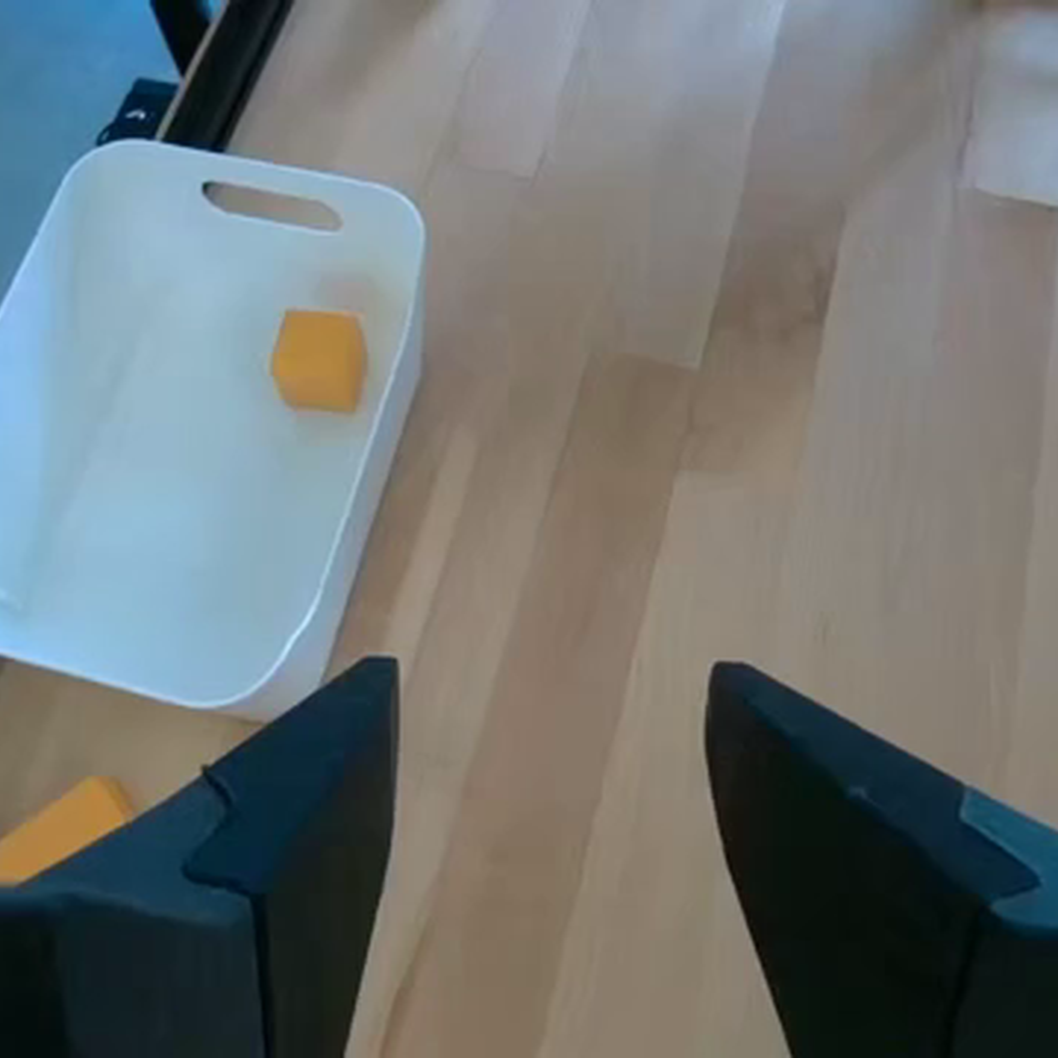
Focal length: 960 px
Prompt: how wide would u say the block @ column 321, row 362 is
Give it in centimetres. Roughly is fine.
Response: My estimate is 4 centimetres.

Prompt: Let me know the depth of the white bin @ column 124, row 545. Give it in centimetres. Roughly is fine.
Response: That's 40 centimetres.

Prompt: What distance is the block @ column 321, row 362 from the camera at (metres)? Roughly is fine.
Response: That's 0.39 metres.

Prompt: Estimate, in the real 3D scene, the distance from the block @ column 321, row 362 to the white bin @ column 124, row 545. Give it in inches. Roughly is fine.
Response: Looks like 4 inches.

